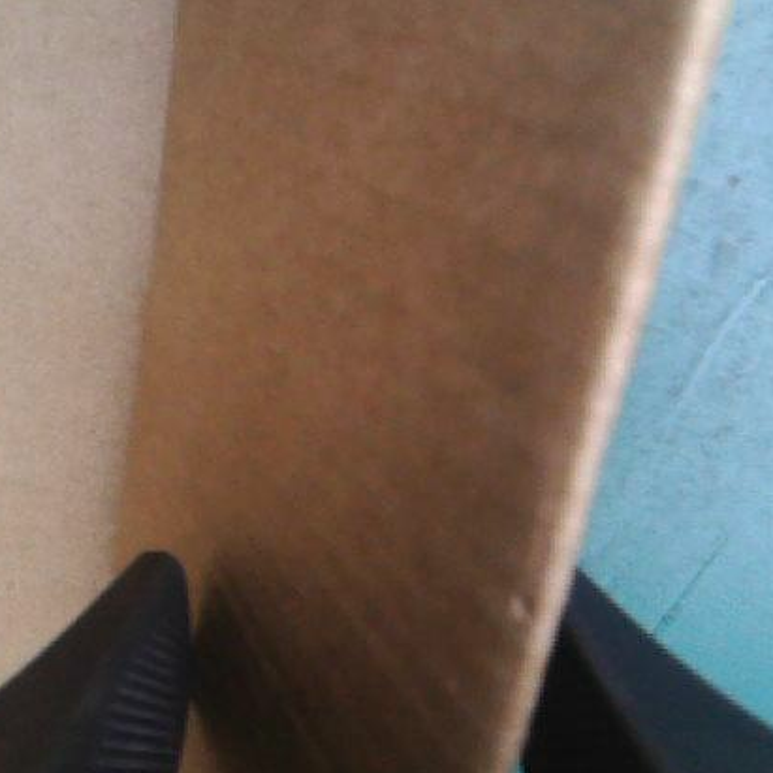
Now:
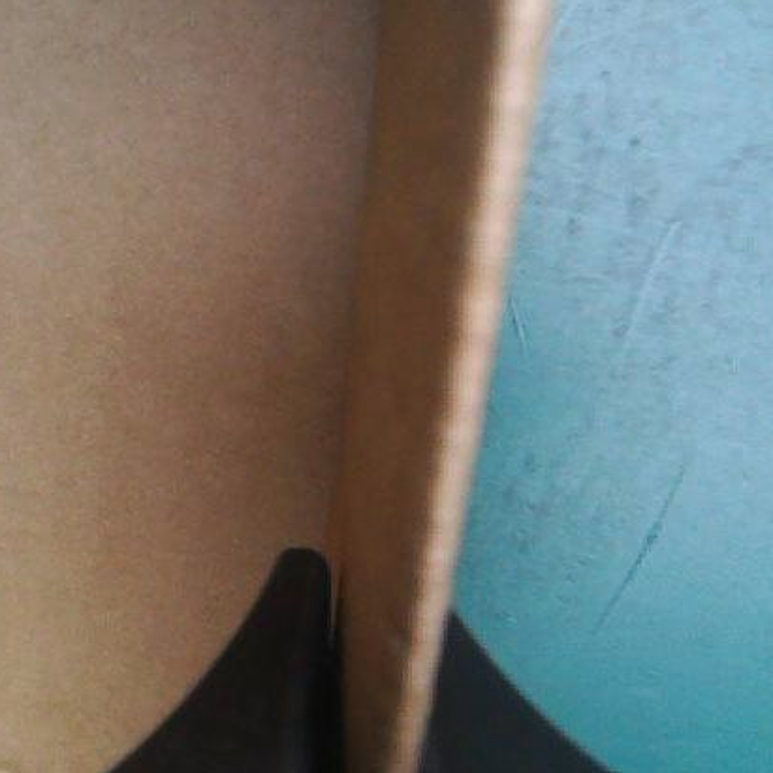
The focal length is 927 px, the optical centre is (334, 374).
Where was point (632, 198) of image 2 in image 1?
[719, 244]
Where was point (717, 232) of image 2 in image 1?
out of view
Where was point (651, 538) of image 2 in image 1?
[667, 619]
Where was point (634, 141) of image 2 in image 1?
[734, 180]
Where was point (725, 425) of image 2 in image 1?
[772, 511]
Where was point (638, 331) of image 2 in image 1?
[696, 394]
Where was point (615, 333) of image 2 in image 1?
[670, 392]
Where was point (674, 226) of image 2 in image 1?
[759, 283]
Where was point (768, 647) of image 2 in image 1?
out of view
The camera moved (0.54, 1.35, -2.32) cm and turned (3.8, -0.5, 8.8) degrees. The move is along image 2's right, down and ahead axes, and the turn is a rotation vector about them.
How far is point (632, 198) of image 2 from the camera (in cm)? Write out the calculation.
Match in image 1: (719, 244)
Lens distortion: small
Corrected for the turn = (719, 244) rotated by (-3.8, 0.5, -8.8) degrees = (705, 248)
Parallax in x = 705 - 632 = 73 px
Pixels from centre = 705 - 334 = 371 px
Depth = (focal length * move right - pixels from centre * move ahead) / parallax = (927 * 0.54 - 371 * (-2.32)) / 73 = (500.58 - (-860.72)) / 73 = 1361.3 / 73 = 18.6 cm
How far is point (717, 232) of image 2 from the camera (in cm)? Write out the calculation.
Match in image 1: out of view, so can't triangulate
Depth by eye ≈ 18.8 cm
